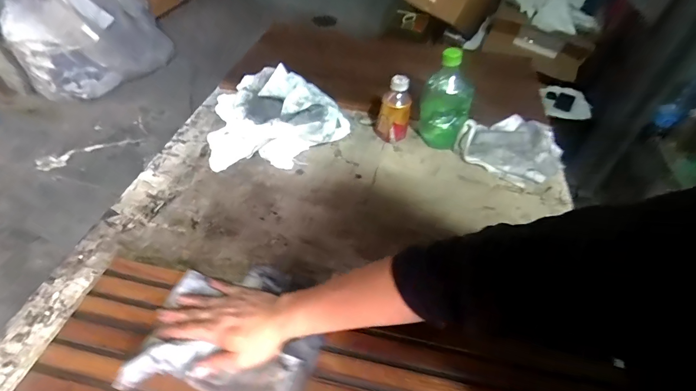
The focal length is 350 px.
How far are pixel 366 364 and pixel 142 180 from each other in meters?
0.501

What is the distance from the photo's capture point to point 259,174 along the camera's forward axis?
0.647 metres

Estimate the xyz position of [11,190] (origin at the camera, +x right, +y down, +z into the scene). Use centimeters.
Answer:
(-160.9, -2.4, 165.3)

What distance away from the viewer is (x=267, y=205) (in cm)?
59.8

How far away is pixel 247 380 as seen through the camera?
0.398m

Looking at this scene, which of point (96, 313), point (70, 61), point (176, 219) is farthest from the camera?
point (70, 61)

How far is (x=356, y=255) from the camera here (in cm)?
53.9

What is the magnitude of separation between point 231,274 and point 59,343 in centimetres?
21.1

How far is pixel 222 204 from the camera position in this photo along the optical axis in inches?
23.59

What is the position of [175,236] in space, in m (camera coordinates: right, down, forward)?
(-0.274, 0.065, 0.549)

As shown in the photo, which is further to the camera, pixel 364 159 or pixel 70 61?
pixel 70 61

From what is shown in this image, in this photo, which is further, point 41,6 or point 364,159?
point 41,6

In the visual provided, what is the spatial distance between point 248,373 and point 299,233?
225 millimetres

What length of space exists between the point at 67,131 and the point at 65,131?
0.012 meters

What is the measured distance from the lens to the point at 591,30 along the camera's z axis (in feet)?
7.420

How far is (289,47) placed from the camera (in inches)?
42.33

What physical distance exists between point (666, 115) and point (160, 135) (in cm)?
271.4

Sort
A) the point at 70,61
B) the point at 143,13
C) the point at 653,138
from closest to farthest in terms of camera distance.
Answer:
the point at 653,138 < the point at 70,61 < the point at 143,13

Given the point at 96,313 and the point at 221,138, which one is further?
the point at 221,138

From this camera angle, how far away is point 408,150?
729 mm

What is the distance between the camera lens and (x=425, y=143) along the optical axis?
75.2cm

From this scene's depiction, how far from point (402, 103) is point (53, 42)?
7.122ft

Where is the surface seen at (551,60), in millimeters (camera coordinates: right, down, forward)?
(1327, -885, 2257)
